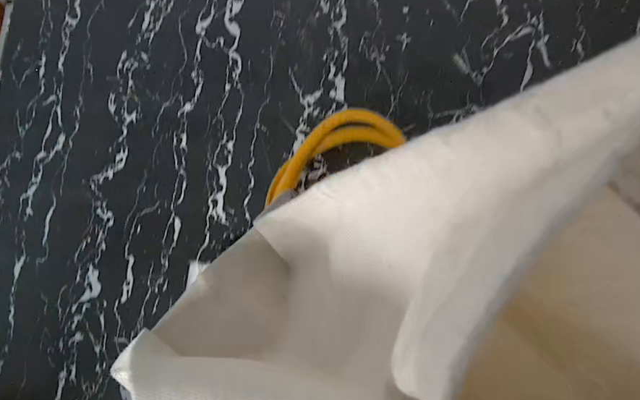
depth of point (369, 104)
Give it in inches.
21.1 in.
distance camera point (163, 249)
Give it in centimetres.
58.7 cm.
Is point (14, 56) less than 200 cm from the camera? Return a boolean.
True
